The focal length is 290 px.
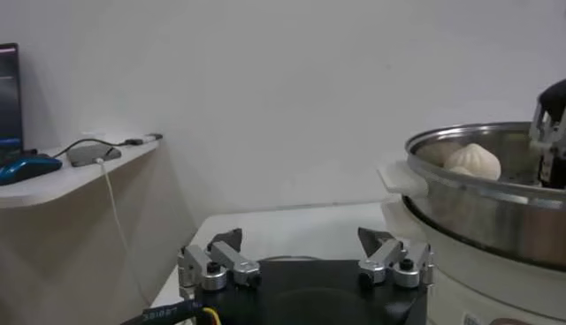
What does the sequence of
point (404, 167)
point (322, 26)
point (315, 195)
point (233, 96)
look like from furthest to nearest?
1. point (315, 195)
2. point (233, 96)
3. point (322, 26)
4. point (404, 167)

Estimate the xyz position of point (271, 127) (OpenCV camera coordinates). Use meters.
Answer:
(-0.033, -0.090, 0.699)

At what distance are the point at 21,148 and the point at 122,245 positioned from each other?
13.36 inches

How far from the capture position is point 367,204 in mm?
724

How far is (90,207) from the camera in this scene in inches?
30.92

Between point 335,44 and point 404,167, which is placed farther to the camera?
point 335,44

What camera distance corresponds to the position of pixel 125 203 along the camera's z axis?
2.564 feet

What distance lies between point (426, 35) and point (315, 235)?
0.487 meters

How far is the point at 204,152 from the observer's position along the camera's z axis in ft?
2.386

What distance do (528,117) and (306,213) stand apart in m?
0.551

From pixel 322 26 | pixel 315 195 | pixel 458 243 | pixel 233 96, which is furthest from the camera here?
pixel 315 195

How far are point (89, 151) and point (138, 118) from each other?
0.177 meters

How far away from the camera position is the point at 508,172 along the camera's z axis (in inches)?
17.69

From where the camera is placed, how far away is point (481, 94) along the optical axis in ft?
2.112

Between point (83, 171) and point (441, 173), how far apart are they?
1.765 ft

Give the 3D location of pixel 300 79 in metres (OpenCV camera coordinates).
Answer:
(0.033, -0.194, 0.663)

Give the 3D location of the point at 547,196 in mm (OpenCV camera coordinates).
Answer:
(213, 25, 234)

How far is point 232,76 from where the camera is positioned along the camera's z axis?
0.670 m

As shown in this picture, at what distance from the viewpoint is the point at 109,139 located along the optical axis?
732 millimetres

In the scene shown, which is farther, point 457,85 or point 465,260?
point 457,85

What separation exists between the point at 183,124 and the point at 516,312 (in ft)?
2.245

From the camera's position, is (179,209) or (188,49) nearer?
(188,49)

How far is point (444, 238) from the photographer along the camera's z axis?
1.028ft
